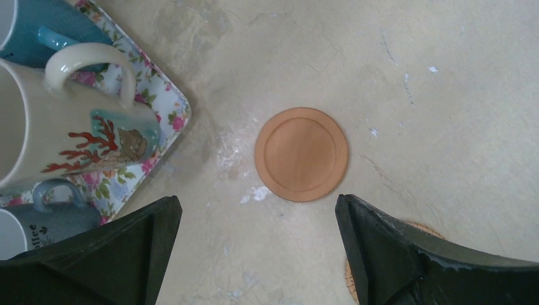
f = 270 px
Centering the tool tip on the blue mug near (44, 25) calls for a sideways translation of 19.5 cm left.
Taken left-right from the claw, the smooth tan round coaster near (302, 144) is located 3.5 cm right.
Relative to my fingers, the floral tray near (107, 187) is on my left.
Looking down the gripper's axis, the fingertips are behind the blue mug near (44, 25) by 16.5 cm.
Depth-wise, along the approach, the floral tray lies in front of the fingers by 11.3 cm.
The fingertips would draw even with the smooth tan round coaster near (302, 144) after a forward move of 10.1 cm.
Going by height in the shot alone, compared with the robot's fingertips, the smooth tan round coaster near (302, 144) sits higher.
